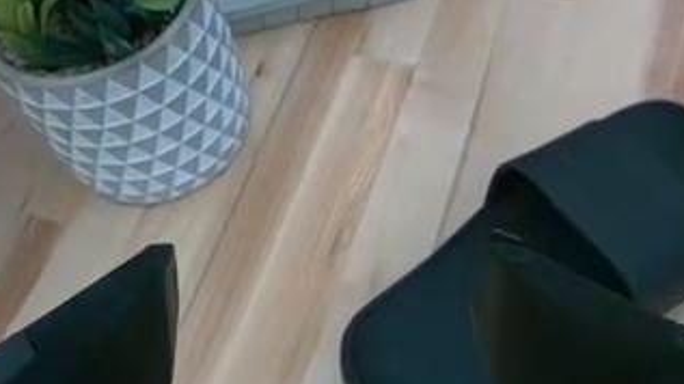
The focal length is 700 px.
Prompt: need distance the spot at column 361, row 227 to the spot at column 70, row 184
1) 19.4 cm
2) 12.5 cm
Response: 1)

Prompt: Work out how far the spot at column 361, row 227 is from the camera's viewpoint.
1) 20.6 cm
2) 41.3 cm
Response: 2)

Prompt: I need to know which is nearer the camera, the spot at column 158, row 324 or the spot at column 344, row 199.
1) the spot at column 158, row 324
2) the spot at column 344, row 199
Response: 1)

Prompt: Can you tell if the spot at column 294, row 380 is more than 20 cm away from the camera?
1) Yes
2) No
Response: 1)

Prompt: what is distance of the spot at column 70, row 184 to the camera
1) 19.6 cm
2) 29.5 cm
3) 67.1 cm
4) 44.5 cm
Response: 4)

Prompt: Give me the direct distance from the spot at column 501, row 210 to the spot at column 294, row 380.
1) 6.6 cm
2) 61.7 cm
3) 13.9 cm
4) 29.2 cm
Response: 3)

